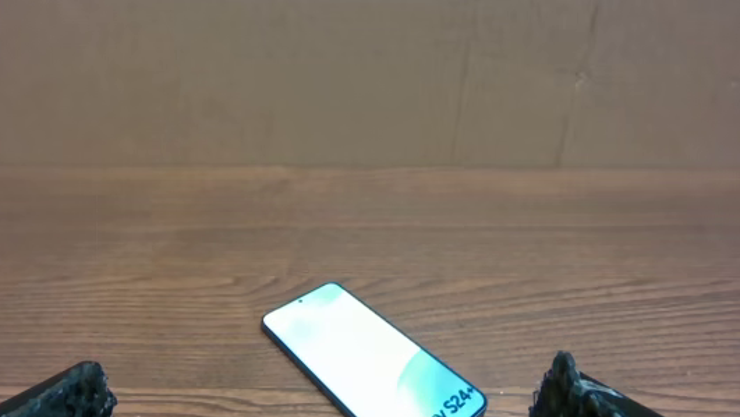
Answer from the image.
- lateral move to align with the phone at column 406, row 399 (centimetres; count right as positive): +5
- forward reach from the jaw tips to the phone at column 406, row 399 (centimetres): 13
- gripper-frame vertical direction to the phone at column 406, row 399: down
